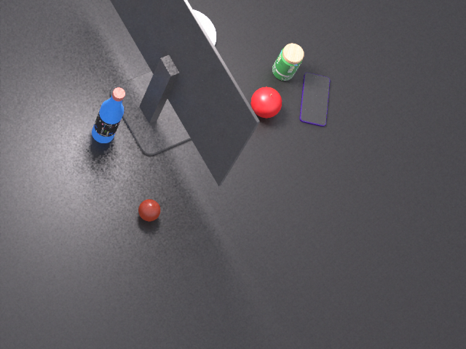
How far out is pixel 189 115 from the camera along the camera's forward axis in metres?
3.719

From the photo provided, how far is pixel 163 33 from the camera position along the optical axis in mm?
3668

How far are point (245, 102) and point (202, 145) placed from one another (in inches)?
12.98

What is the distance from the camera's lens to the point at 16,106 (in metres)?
3.830

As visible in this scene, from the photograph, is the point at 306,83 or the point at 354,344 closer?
the point at 354,344

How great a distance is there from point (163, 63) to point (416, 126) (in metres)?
0.834

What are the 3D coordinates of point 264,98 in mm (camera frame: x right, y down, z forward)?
(85, -204, 3943)

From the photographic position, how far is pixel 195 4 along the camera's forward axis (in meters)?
4.100

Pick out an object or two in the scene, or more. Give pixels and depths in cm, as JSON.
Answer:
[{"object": "phone", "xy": [314, 99], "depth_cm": 406.1}, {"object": "bottle", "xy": [109, 117], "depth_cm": 372.2}]

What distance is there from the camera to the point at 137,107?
3.908 meters

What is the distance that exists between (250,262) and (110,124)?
510 millimetres

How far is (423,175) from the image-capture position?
4059 mm

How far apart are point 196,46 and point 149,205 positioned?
1.509 feet

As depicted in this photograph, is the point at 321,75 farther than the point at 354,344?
Yes

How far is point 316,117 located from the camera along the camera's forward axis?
13.251 feet

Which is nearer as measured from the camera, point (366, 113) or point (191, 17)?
point (191, 17)

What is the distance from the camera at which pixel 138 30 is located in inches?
149.30

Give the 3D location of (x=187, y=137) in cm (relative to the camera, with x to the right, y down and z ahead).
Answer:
(-12.1, -9.8, 390.9)
